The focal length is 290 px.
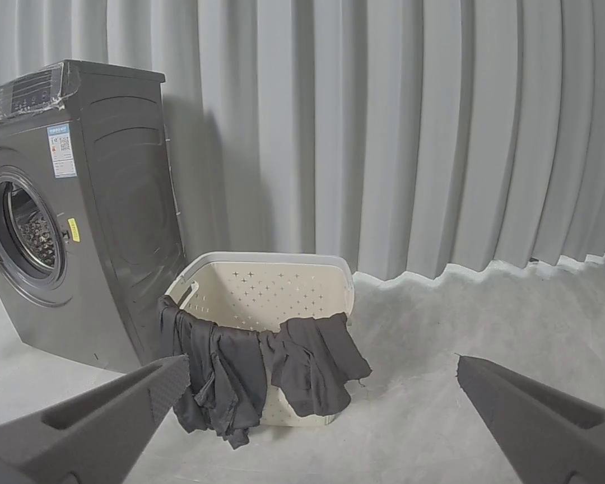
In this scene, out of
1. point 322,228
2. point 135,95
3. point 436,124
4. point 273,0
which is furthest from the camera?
point 322,228

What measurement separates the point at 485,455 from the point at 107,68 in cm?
123.3

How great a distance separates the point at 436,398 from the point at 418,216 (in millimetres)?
676

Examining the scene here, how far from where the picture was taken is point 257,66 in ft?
3.024

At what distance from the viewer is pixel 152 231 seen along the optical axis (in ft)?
2.607

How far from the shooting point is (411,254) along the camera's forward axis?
1172mm

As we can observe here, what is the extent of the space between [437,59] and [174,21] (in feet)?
3.063

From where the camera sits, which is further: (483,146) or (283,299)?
(483,146)

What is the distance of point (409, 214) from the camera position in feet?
3.566

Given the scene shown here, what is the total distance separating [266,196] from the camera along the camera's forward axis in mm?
1113

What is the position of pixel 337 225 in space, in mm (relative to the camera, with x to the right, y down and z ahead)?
(130, -61, 1080)

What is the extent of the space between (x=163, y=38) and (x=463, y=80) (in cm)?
106.0

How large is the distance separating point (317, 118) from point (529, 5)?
97.1cm

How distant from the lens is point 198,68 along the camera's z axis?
3.015 ft

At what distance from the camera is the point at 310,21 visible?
0.814 m

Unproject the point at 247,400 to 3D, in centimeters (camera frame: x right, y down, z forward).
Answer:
(-10.5, 30.3, 52.2)

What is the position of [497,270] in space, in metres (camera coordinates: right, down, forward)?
(0.912, 0.150, 1.209)

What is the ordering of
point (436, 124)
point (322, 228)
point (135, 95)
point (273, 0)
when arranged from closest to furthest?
point (135, 95), point (273, 0), point (436, 124), point (322, 228)

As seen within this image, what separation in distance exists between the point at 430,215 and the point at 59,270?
1214 mm

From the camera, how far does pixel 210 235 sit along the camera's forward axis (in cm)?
116.2

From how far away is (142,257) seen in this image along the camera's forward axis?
748 mm

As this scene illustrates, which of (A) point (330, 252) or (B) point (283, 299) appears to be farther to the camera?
(A) point (330, 252)
